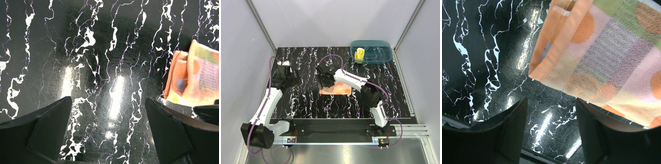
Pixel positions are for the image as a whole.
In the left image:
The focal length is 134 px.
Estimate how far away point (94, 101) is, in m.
0.307
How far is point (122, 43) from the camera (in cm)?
29.7
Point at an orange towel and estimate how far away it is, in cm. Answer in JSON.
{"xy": [195, 78], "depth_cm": 29.6}
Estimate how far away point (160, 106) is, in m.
0.111
